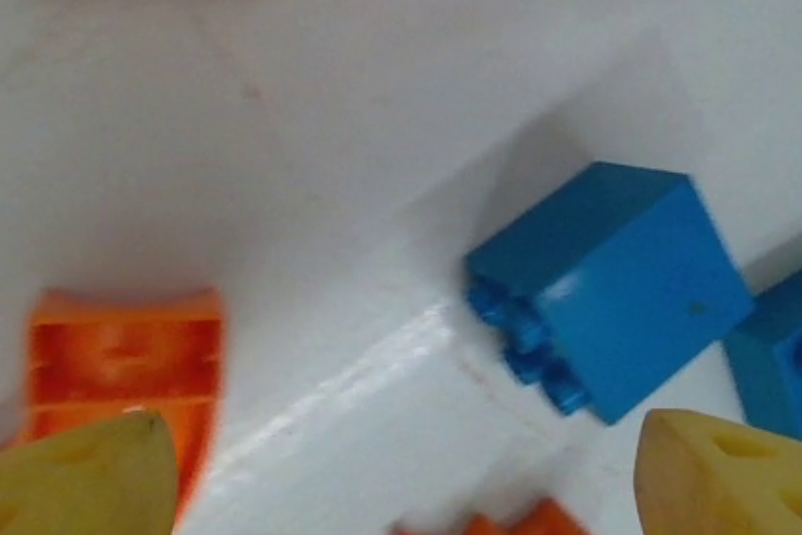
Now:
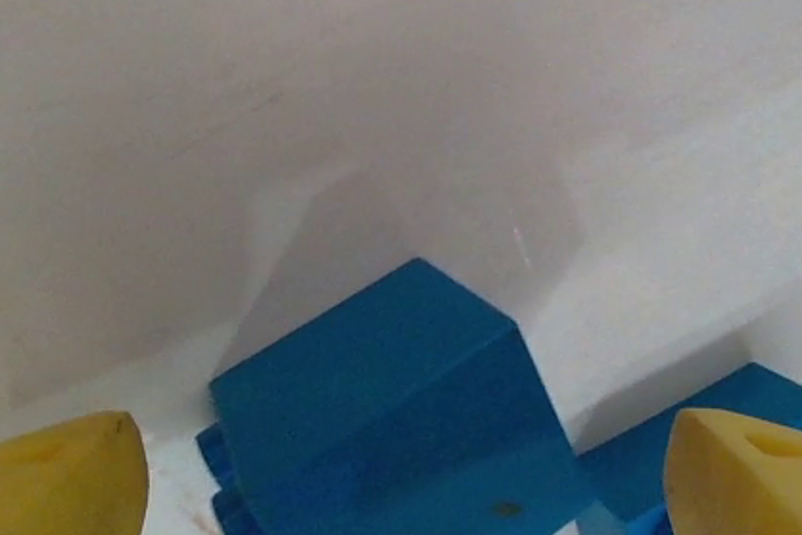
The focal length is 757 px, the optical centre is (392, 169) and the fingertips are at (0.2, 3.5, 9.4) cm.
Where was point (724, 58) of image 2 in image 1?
[800, 2]
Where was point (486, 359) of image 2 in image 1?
[671, 203]
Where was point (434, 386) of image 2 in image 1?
[640, 222]
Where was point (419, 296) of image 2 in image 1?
[607, 179]
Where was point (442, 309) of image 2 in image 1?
[629, 183]
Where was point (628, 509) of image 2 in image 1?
[769, 335]
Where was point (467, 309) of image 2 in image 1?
[647, 178]
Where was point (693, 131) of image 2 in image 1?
[784, 60]
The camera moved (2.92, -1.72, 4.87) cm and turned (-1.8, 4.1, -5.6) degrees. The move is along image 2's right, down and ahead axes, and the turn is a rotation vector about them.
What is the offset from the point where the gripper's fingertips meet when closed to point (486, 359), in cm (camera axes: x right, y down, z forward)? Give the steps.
Match in image 1: (671, 203)
Lens distortion: small
Corrected for the turn = (671, 203) rotated by (1.8, -4.1, 5.6) degrees = (607, 203)
Disparity in y = 203 − 359 = -156 px
Pixels from centre = 203 − 169 = 34 px
Depth = (focal length × move down − pixels from centre × move ahead) ÷ disparity = (757 × (-1.72) − 34 × 4.87) ÷ (-156) = (-1302.04 − 165.58) ÷ (-156) = -1467.62 ÷ (-156) = 9.4 cm
Right of the camera = (x − centre x) × depth ÷ focal length = (486 − 392) × 9.4 ÷ 757 = 1.2 cm
Down from the camera = (y − centre y) × depth ÷ focal length = (359 − 169) × 9.4 ÷ 757 = 2.4 cm
From the fingertips = (right, down, depth) − fingertips = (1.2, 2.4, 9.4) − (0.2, 3.5, 9.4) = (1.0, -1.1, 0.0) cm
Is that point where the fingertips would close? maybe
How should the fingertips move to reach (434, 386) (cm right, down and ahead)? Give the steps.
Match in image 1: (640, 222)
Lens distortion: small
Corrected for the turn = (640, 222) rotated by (1.8, -4.1, 5.6) degrees = (576, 218)
Disparity in y = 218 − 386 = -168 px
Pixels from centre = 218 − 169 = 49 px
Depth = (focal length × move down − pixels from centre × move ahead) ÷ disparity = (757 × (-1.72) − 49 × 4.87) ÷ (-168) = (-1302.04 − 238.63) ÷ (-168) = -1540.67 ÷ (-168) = 9.2 cm
Right of the camera = (x − centre x) × depth ÷ focal length = (434 − 392) × 9.2 ÷ 757 = 0.5 cm
Down from the camera = (y − centre y) × depth ÷ focal length = (386 − 169) × 9.2 ÷ 757 = 2.6 cm
From the fingertips = (right, down, depth) − fingertips = (0.5, 2.6, 9.2) − (0.2, 3.5, 9.4) = (0.3, -0.9, -0.2) cm
Is that point where the fingertips would close? yes
